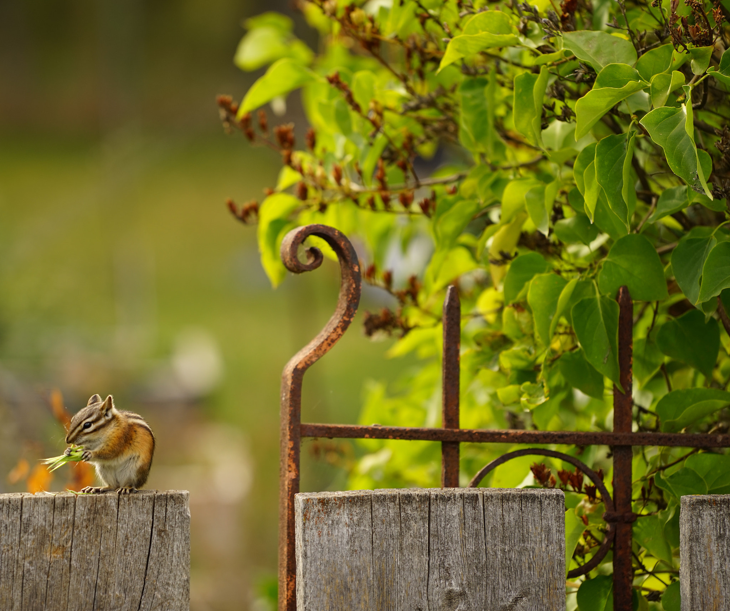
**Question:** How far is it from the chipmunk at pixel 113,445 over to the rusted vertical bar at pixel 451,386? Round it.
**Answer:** 0.30m

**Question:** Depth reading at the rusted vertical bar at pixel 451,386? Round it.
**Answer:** 0.91m

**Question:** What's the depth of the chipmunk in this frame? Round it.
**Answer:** 0.89m

